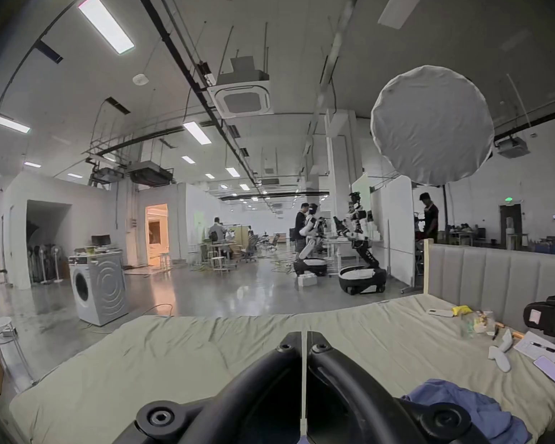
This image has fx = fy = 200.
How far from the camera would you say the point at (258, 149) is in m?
It's 8.51 metres away.

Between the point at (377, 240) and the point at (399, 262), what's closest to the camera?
The point at (399, 262) sits closer.

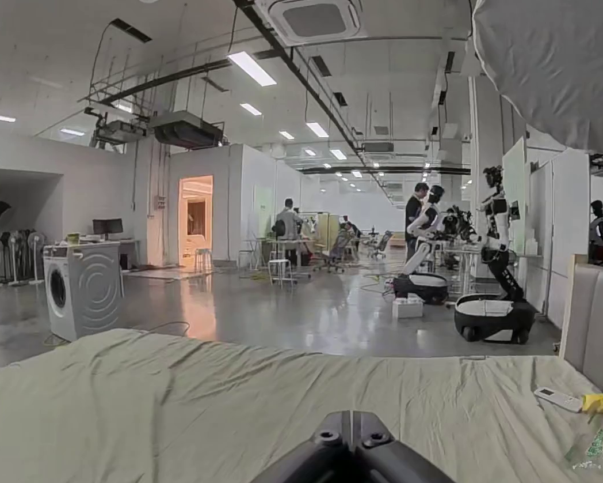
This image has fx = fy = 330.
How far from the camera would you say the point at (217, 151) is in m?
It's 7.77 metres away.

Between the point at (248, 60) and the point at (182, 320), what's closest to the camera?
The point at (182, 320) sits closer.

